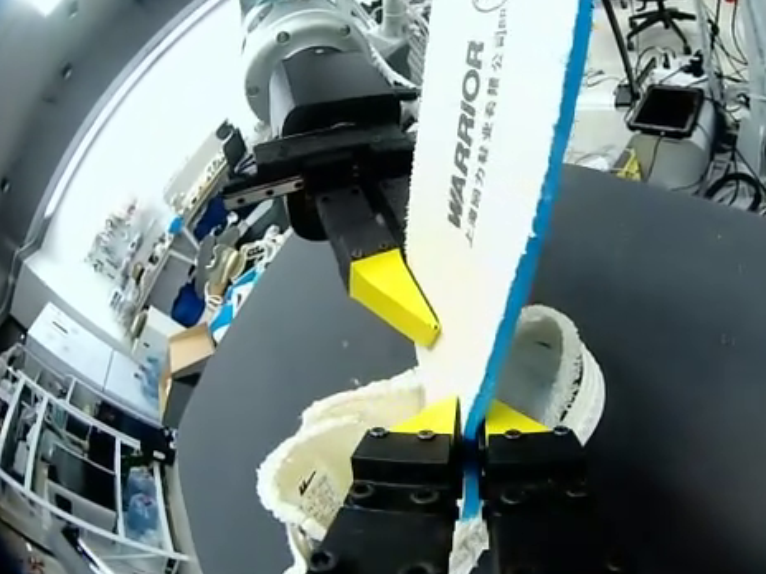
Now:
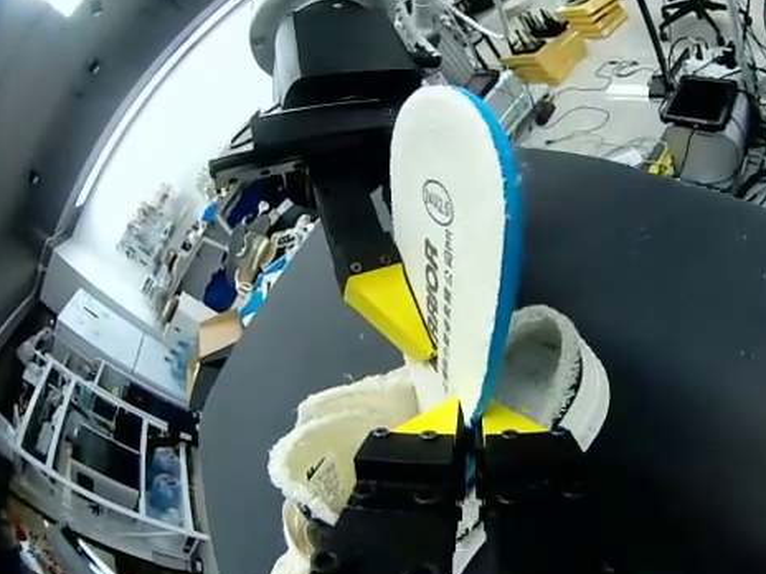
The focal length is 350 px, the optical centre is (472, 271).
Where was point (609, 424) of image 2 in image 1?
[604, 422]
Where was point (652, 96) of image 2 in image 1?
[619, 105]
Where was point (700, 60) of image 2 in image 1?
[667, 69]
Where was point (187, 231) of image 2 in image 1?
[154, 244]
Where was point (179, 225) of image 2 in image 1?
[146, 237]
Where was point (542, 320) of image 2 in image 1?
[540, 320]
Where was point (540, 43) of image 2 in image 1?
hidden
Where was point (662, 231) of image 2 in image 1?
[644, 233]
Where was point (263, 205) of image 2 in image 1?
[232, 216]
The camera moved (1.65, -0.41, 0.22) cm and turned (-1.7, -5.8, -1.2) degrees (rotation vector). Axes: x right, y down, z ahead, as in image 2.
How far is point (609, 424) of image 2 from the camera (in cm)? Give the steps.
Match in image 1: (604, 422)
Lens distortion: too large to triangulate
Depth ≈ 16.2 cm
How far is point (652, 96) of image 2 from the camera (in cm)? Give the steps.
Match in image 1: (619, 105)
Lens distortion: too large to triangulate
Depth ≈ 139.0 cm
